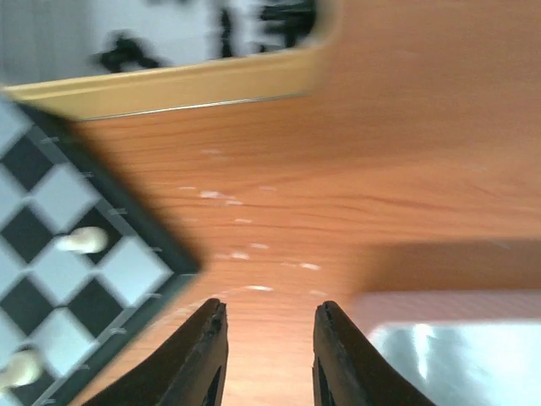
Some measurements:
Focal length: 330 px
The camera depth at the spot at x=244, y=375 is 210mm.
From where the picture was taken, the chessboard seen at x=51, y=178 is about 203mm away.
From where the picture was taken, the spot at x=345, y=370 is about 61mm away.
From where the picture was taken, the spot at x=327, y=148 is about 207mm away.
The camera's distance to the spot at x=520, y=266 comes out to 198mm.
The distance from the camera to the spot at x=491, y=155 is 200mm.
